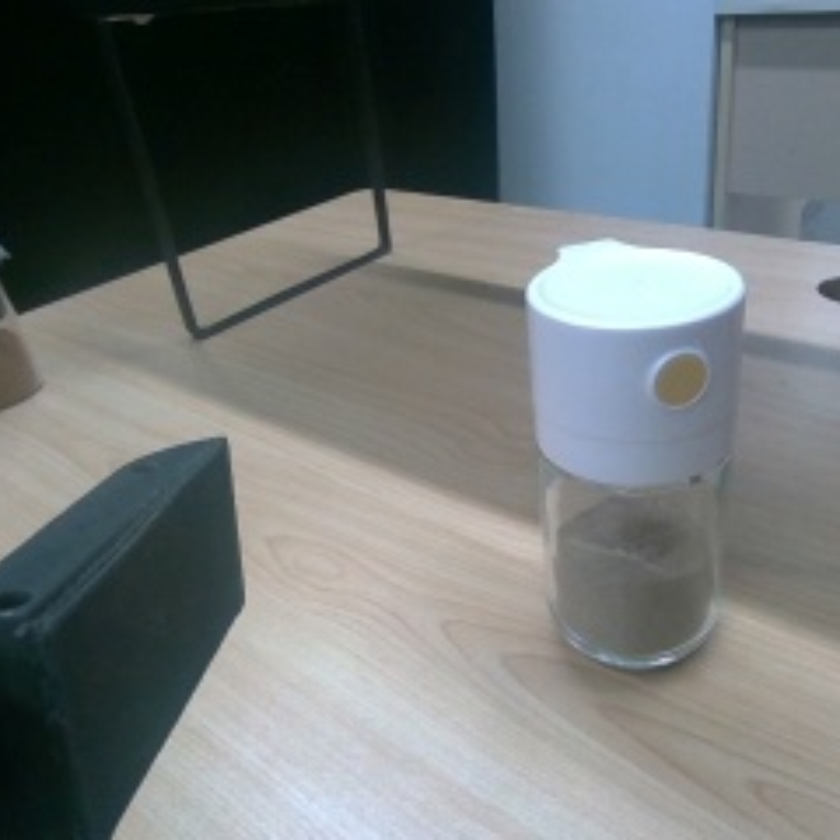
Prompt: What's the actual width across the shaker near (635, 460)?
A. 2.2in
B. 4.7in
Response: A.

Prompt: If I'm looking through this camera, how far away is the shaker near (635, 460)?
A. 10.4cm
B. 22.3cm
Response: B.

